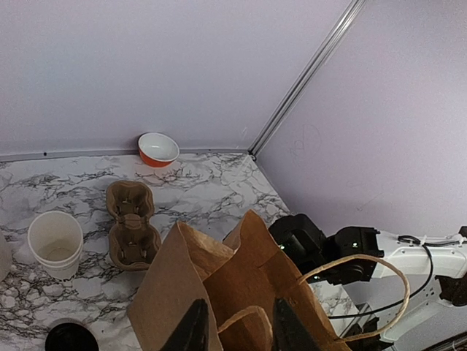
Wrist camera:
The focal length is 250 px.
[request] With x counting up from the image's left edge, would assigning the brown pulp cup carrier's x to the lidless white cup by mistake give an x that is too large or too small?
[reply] too large
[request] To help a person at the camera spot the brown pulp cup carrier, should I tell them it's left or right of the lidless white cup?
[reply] right
